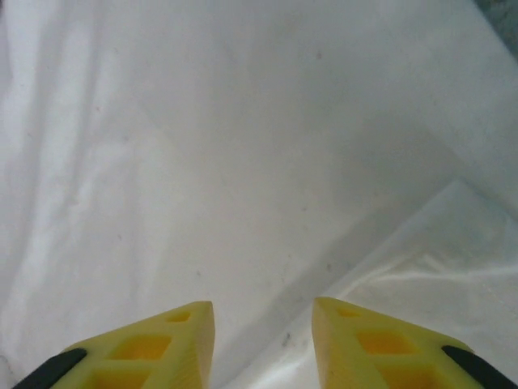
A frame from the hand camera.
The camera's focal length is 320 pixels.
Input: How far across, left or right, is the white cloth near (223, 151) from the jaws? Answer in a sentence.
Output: The TCP must translate sideways to align with the white cloth near (223, 151), by 18 mm to the left.
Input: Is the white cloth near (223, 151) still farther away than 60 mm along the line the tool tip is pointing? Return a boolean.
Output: True
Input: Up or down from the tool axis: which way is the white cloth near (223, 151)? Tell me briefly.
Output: Move the gripper up.
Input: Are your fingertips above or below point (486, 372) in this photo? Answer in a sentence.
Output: The fingertips appear above point (486, 372) in the photo.
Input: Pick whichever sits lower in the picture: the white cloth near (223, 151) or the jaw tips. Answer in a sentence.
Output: In the picture, the jaw tips appear lower than the white cloth near (223, 151).
